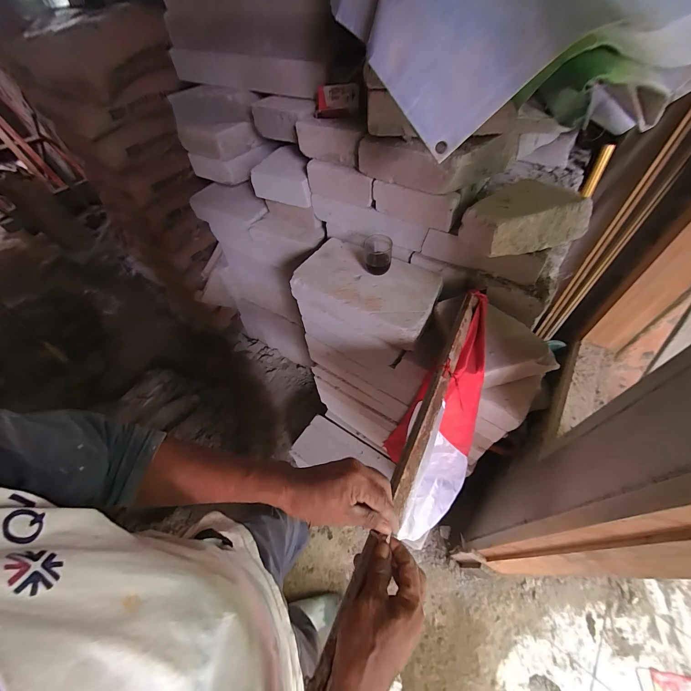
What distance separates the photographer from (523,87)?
358 millimetres

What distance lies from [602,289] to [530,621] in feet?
3.720

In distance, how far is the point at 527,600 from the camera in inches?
41.59

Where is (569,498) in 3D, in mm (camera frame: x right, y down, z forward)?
(408, 279, 540)

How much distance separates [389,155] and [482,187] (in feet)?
0.914

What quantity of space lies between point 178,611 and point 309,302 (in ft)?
2.023

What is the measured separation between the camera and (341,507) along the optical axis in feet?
1.110

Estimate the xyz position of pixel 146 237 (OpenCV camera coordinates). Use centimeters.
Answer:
(-98.2, -53.3, 146.8)

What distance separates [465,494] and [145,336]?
6.879ft

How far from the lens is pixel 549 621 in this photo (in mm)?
1023

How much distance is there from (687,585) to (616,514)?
3.932 feet

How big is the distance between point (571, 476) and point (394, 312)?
0.472 metres

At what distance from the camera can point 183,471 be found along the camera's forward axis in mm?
359

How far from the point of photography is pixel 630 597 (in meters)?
1.041

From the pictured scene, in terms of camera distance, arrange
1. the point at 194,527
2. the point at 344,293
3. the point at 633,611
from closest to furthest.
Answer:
the point at 194,527 → the point at 344,293 → the point at 633,611

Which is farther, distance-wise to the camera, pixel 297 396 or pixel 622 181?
pixel 297 396

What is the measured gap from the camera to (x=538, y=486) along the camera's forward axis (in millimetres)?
696

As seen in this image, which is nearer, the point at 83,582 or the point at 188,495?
the point at 83,582

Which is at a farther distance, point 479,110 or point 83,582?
point 479,110

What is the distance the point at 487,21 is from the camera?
0.352 metres

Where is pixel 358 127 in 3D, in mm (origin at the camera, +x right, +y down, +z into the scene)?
(29, -474, 645)

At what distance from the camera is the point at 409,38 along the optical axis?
38.0cm

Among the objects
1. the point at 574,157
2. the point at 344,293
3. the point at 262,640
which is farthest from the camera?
the point at 574,157
